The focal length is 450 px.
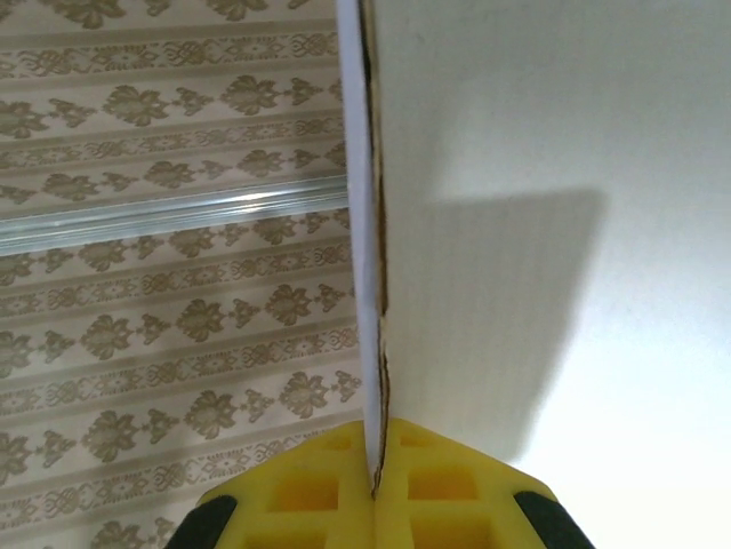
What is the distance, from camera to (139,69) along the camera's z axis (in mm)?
481

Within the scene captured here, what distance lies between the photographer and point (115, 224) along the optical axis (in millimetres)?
700

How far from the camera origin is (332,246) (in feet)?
2.47

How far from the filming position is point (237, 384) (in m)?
0.66

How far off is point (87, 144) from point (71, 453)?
0.41 meters

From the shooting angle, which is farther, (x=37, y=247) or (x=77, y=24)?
(x=37, y=247)

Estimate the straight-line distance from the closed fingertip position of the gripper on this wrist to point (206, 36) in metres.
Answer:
0.50

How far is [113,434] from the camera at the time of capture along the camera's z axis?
612 mm

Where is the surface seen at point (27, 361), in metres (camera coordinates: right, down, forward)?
(-0.488, 0.126, 0.631)

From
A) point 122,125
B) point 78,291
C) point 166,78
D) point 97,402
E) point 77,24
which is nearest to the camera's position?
point 77,24

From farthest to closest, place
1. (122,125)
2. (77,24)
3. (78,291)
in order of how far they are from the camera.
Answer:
(78,291), (122,125), (77,24)

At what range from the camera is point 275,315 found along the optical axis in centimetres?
70.0

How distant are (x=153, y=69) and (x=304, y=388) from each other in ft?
1.50

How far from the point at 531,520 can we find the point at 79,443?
28.18 inches

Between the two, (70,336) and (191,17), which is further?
(70,336)

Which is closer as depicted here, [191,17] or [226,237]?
[191,17]

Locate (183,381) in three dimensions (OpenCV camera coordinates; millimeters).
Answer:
(-271, 157, 648)

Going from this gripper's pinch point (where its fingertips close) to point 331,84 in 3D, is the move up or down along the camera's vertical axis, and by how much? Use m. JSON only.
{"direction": "up", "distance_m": 0.277}

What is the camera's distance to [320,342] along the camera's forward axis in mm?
693

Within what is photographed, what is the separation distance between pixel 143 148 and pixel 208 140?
0.279 ft

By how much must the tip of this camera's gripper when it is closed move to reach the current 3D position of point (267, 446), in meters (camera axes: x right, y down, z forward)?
(-0.145, 0.209, 0.538)

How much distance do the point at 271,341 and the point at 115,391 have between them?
22.8 centimetres

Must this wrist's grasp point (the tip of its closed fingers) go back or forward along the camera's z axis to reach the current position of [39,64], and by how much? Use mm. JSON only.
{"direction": "forward", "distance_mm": 357}

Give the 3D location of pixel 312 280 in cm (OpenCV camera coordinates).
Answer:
(-9.2, 1.1, 72.7)

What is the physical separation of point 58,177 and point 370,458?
70.5 centimetres

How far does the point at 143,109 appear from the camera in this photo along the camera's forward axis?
21.04 inches

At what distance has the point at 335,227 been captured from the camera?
76.6cm
